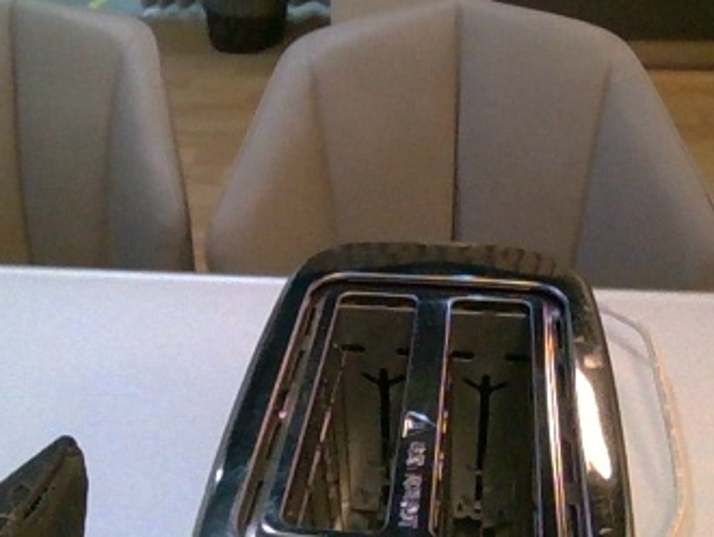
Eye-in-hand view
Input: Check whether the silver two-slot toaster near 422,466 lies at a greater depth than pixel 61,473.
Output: Yes
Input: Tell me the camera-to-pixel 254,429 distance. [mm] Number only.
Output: 339
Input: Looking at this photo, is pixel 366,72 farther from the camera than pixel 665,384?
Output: Yes
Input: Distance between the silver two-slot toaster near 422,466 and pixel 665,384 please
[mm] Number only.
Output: 364
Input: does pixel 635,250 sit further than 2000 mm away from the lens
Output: No
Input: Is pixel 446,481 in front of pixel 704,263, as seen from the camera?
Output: Yes
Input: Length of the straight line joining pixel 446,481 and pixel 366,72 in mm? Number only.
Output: 606
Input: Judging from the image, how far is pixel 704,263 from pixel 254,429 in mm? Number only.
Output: 584
